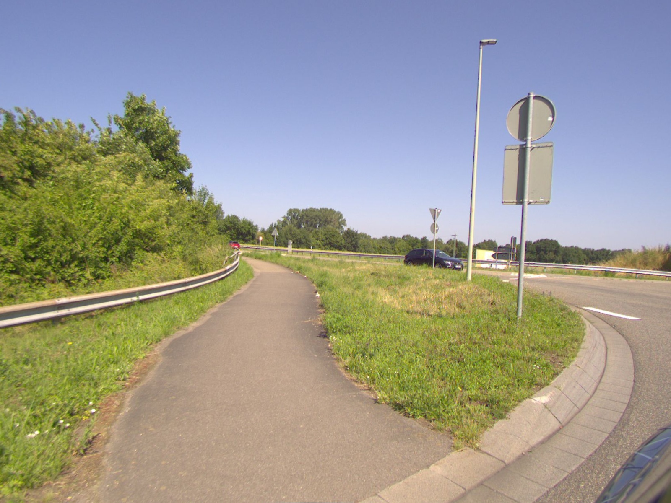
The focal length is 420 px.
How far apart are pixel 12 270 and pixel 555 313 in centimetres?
1095

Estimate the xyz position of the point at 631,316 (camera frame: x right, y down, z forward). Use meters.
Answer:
(6.25, 1.32, 9.18)

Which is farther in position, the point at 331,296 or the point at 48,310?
the point at 331,296

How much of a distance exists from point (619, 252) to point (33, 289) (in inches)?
1920

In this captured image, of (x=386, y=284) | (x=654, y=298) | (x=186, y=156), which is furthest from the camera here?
(x=186, y=156)

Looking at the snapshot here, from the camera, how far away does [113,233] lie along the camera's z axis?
11402mm

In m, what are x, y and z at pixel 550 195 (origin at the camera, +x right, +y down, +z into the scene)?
(3.83, -0.96, 7.65)

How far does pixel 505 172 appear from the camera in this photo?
292 inches

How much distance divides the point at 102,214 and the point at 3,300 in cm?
344

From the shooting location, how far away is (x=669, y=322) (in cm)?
853

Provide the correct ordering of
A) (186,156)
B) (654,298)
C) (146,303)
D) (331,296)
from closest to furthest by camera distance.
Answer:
(146,303), (331,296), (654,298), (186,156)

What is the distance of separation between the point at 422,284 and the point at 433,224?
9.05m

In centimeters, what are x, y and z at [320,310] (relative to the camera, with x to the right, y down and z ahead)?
(-34, 125, 912)

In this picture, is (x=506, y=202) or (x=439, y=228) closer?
(x=506, y=202)

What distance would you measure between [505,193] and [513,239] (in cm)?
2199

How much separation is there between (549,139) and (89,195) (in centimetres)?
1160

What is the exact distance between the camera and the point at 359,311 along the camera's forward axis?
28.0 feet

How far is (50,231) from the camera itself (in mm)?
8698

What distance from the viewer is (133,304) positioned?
8165mm

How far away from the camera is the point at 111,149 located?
2055cm

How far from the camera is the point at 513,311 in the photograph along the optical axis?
7.99 meters

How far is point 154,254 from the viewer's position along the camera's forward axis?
12.3 m

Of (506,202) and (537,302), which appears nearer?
(506,202)
